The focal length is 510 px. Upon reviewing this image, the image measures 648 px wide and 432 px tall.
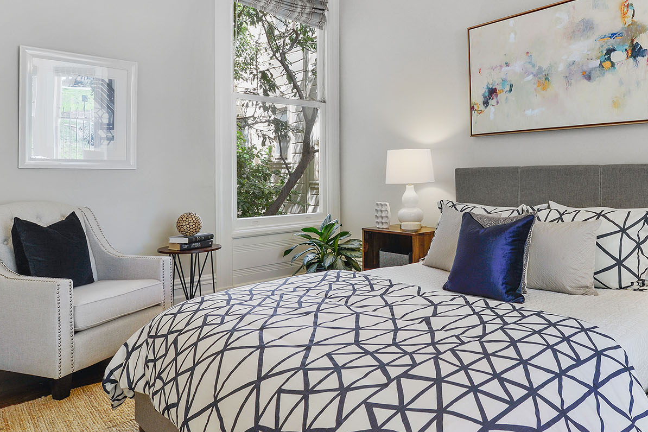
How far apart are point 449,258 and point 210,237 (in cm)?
183

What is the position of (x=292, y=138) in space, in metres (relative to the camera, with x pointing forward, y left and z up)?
(4.50, 0.25, 0.67)

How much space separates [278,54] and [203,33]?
0.65m

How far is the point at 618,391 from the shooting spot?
1326mm

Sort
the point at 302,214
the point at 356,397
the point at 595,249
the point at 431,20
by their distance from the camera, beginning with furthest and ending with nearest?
the point at 302,214 > the point at 431,20 > the point at 595,249 > the point at 356,397

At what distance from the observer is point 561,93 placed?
2.81 metres

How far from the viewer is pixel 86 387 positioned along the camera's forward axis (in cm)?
291

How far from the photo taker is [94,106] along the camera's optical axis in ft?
11.8

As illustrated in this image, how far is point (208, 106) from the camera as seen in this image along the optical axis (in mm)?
4045

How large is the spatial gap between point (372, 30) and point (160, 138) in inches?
74.3

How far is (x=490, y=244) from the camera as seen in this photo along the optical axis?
210 centimetres

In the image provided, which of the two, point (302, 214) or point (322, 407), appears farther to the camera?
point (302, 214)

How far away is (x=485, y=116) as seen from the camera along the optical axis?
130 inches

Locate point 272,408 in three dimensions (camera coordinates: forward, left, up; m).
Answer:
(1.36, 0.12, -0.48)

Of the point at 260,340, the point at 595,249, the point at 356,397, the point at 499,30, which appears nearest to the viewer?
the point at 356,397

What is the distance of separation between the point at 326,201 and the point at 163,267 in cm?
173

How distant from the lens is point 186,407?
5.45 feet

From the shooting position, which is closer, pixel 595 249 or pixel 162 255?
pixel 595 249

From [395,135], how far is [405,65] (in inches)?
22.0

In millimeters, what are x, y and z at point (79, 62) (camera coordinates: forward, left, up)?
(3524, 1511, 988)

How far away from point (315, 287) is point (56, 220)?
6.14ft

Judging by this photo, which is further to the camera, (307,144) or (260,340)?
(307,144)

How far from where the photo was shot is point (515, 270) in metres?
2.03
